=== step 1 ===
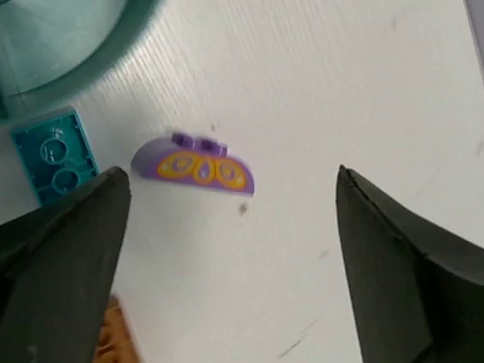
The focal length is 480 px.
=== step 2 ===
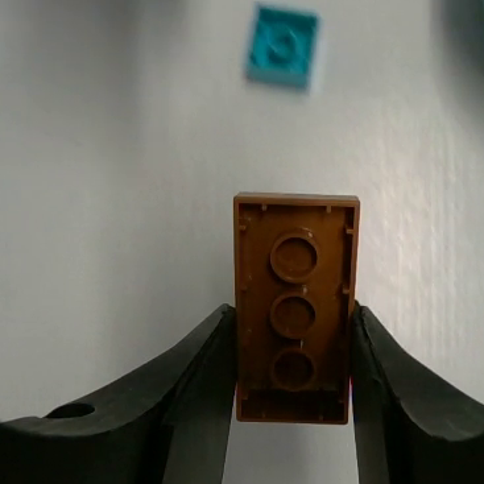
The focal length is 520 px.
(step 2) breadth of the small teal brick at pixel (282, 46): 33 millimetres.
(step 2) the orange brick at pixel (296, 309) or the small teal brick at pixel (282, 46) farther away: The small teal brick.
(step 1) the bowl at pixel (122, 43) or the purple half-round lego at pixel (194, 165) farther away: The purple half-round lego.
